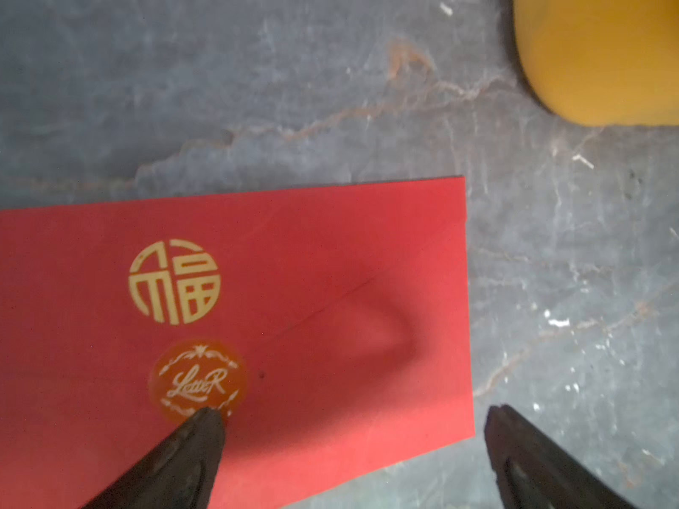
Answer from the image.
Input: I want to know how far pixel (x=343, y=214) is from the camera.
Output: 10.5cm
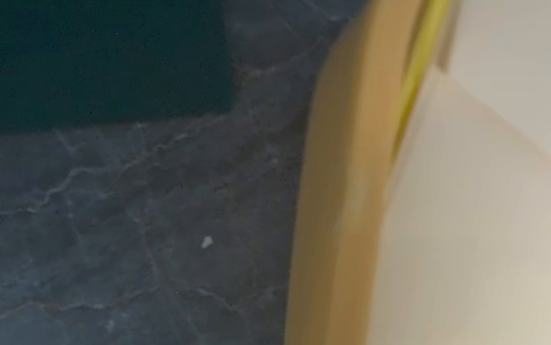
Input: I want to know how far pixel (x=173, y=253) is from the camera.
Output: 12.0cm
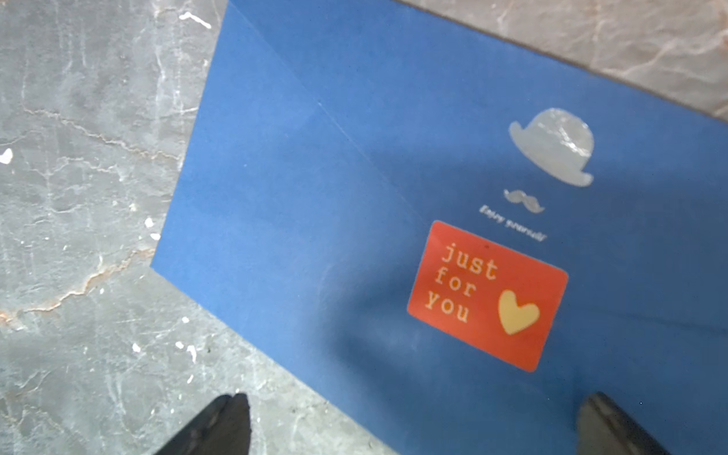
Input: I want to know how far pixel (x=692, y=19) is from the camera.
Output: 7.7cm
